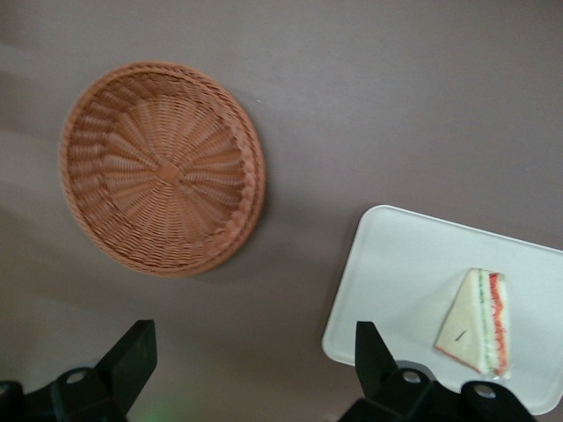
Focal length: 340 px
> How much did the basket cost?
I can't tell the basket's price from the photo.
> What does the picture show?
An empty round wicker basket and a white tray holding a triangular sandwich sit on a grey surface, with black gripper fingers at the bottom edge.
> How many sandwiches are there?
There is one sandwich.
> Is the sandwich at pixel (478, 322) out past 300 millimetres from the camera? Answer yes or no.
yes
> What's the depth to the point at (191, 119)?
Relative to the camera, the point at (191, 119) sits at a depth of 480 millimetres.
